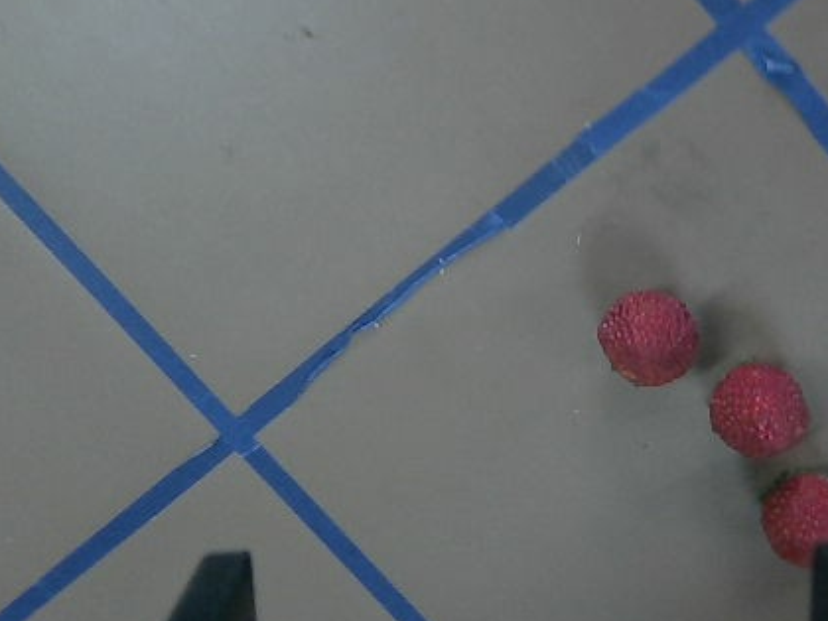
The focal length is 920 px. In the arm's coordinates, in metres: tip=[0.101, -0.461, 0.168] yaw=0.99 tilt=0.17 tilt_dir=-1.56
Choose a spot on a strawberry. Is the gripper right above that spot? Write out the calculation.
Strawberry: pixel (649, 340)
Spot straight below the gripper: (562, 307)
Error right in the picture ~ 0.029 m
Error up in the picture ~ -0.001 m
Picture right, in the arm's axes = (cos(yaw), sin(yaw)) = (cos(0.99), sin(0.99)) = (0.549, 0.836)
Picture up, in the arm's axes = (-sin(yaw), cos(yaw)) = (-0.836, 0.549)
Move = error right * picture right + error up * picture up = 0.029 * (0.549, 0.836) + (-0.001) * (-0.836, 0.549) = (0.017, 0.024) m
New position = tip + move = (0.101, -0.461) + (0.017, 0.024) = (0.118, -0.437) m
Distance to move = sqrt(0.017**2 + 0.024**2) = 0.029 m
Lined up (within 0.02 m)? 0.029 >= 0.02, so no
